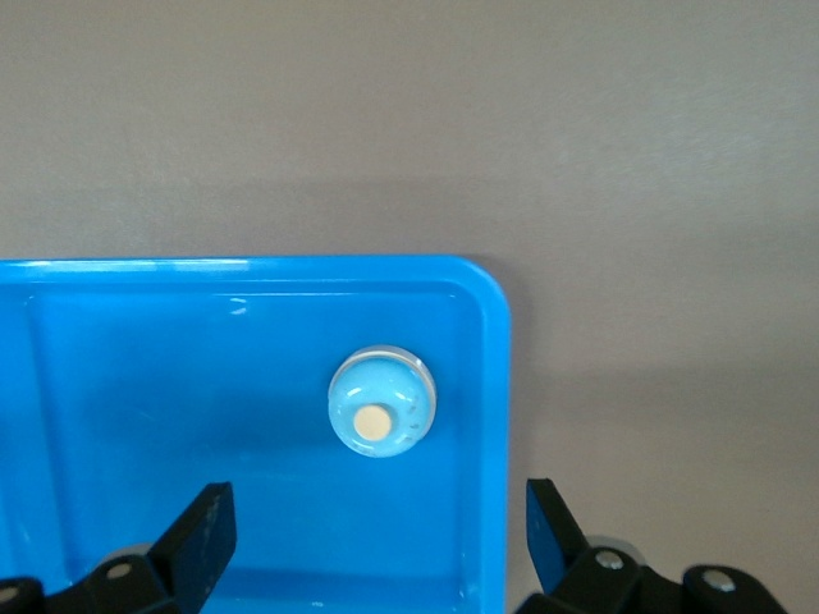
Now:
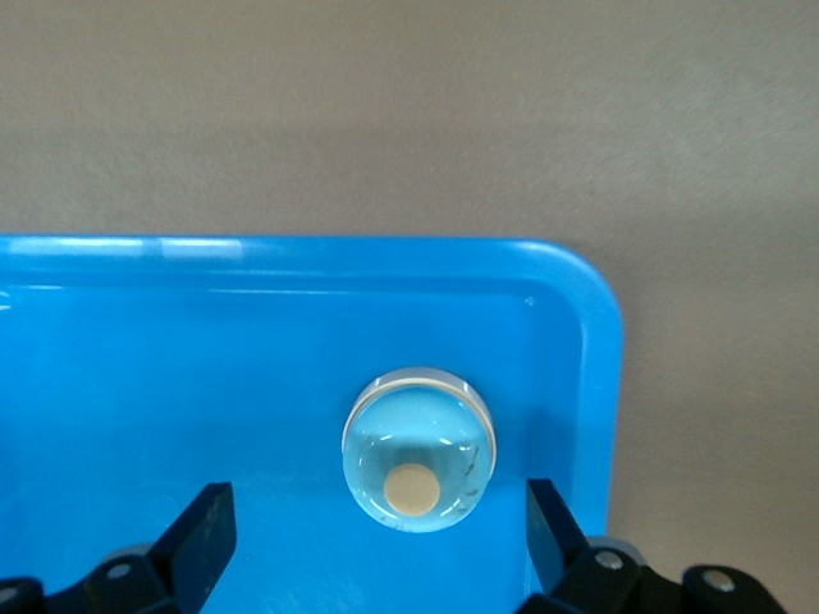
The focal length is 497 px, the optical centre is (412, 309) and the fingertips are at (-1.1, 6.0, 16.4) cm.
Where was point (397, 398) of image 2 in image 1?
[366, 365]
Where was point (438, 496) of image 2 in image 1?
[390, 427]
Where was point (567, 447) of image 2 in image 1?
[479, 399]
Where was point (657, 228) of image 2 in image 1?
[540, 245]
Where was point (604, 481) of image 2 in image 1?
[502, 422]
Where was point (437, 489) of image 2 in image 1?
[389, 422]
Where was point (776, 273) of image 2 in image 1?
[623, 274]
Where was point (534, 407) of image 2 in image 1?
[460, 373]
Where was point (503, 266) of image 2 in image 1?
[430, 274]
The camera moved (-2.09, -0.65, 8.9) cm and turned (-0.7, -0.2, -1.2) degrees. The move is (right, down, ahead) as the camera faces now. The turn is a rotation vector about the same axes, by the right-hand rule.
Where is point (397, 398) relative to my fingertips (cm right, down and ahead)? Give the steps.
Match in image 1: (366, 365)
Lens distortion: small
Corrected for the turn = (366, 365) rotated by (0.7, 0.2, 1.2) degrees = (367, 358)
Parallax in y = 358 - 398 = -40 px
Pixels from centre = 358 - 309 = 49 px
Depth = (focal length * move down - pixels from centre * move ahead) / parallax = (497 * (-0.65) - 49 * 8.9) / (-40) = (-323.05 - 436.1) / (-40) = -759.15 / (-40) = 19.0 cm
Right of the camera = (x - centre x) * depth / focal length = (397 - 412) * 19.0 / 497 = -0.6 cm
Down from the camera = (y - centre y) * depth / focal length = (398 - 309) * 19.0 / 497 = 3.4 cm
Offset = (right, down, depth) - fingertips = (-0.6, 3.4, 19.0) - (-1.1, 6.0, 16.4) = (0.5, -2.6, 2.6) cm
Between the fingers? no
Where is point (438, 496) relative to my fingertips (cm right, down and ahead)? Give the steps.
Match in image 1: (390, 427)
Lens distortion: small
Corrected for the turn = (390, 427) rotated by (0.7, 0.2, 1.2) degrees = (389, 420)
Parallax in y = 420 - 496 = -76 px
Pixels from centre = 420 - 309 = 111 px
Depth = (focal length * move down - pixels from centre * move ahead) / parallax = (497 * (-0.65) - 111 * 8.9) / (-76) = (-323.05 - 987.9) / (-76) = -1310.95 / (-76) = 17.2 cm
Right of the camera = (x - centre x) * depth / focal length = (438 - 412) * 17.2 / 497 = 0.9 cm
Down from the camera = (y - centre y) * depth / focal length = (496 - 309) * 17.2 / 497 = 6.5 cm
Offset = (right, down, depth) - fingertips = (0.9, 6.5, 17.2) - (-1.1, 6.0, 16.4) = (2.0, 0.5, 0.8) cm
Between the fingers? maybe
